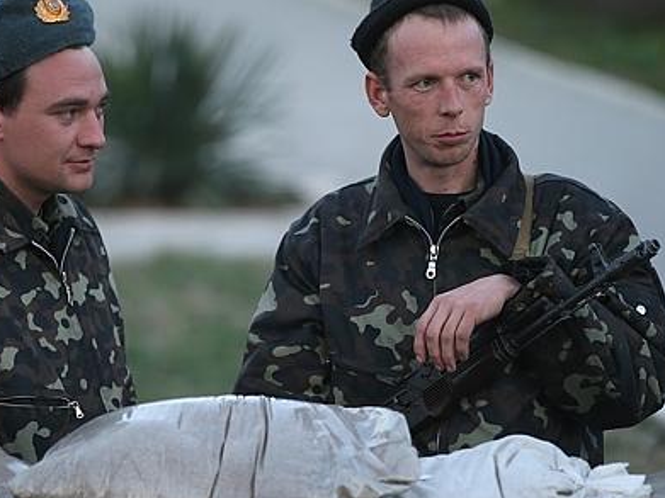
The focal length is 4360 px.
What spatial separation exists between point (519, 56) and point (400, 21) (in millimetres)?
31366

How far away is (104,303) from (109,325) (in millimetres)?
52

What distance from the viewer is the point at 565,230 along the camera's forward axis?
27.1 feet

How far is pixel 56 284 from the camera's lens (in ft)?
28.3

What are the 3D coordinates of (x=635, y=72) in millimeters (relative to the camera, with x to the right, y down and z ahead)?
(2597, -1517, 37428)

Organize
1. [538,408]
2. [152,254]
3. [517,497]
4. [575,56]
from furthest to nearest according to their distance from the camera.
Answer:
[575,56], [152,254], [538,408], [517,497]

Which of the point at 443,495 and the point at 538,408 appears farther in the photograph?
the point at 538,408

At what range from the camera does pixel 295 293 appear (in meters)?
8.62

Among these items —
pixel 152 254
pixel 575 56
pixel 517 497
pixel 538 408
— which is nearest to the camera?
pixel 517 497

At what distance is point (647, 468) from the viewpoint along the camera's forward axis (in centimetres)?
1446

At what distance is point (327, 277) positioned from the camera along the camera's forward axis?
8.56 m

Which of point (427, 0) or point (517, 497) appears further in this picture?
point (427, 0)

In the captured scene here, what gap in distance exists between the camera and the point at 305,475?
6640mm

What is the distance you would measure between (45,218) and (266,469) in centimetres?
220

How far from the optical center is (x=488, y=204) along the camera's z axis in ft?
27.2

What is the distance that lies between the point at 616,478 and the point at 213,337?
1208 centimetres

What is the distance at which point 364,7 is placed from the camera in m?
47.5

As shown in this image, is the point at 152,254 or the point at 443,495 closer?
the point at 443,495

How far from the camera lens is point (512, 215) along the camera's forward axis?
8.30 metres

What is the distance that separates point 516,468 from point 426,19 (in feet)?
5.37

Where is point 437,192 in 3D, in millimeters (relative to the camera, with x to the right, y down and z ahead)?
(207, -110, 8544)

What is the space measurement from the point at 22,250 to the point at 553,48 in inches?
1297

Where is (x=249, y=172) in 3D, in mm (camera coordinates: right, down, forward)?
(-519, -477, 27136)
